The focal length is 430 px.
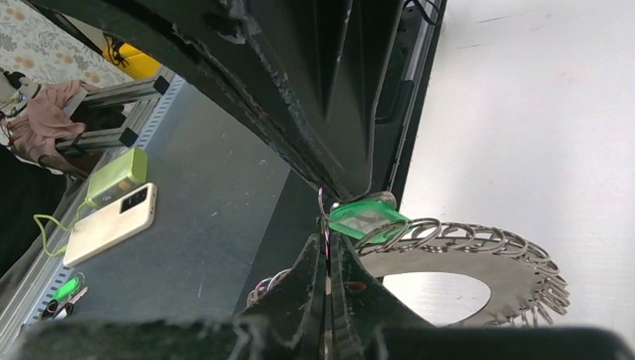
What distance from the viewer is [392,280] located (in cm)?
37.7

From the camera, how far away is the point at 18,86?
88.6 centimetres

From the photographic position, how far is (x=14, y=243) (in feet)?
2.892

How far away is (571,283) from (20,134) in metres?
1.007

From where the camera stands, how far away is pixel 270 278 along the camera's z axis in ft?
1.455

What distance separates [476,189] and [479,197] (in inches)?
0.40

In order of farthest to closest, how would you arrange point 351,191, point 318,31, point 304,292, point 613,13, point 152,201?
1. point 152,201
2. point 613,13
3. point 351,191
4. point 318,31
5. point 304,292

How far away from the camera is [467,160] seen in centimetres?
41.0

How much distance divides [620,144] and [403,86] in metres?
0.239

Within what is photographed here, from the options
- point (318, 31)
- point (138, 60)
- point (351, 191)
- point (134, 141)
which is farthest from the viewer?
point (138, 60)

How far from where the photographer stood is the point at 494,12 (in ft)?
1.670

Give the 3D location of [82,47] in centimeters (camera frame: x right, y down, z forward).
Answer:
(-124.6, -70.2, 233.7)

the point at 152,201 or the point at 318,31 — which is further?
the point at 152,201

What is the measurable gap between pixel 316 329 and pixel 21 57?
2.561 meters

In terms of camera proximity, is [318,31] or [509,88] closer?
[318,31]

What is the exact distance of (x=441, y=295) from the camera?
0.347 meters

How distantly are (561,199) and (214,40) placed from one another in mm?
339

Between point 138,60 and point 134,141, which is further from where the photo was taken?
point 138,60

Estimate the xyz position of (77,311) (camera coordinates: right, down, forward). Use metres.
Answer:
(-0.320, 0.176, 0.577)

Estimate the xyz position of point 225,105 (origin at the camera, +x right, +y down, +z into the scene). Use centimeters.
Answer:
(-2.5, -2.1, 12.1)

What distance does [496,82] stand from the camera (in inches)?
17.62

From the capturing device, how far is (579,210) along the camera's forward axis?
33.1cm

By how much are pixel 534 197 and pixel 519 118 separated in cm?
9.2
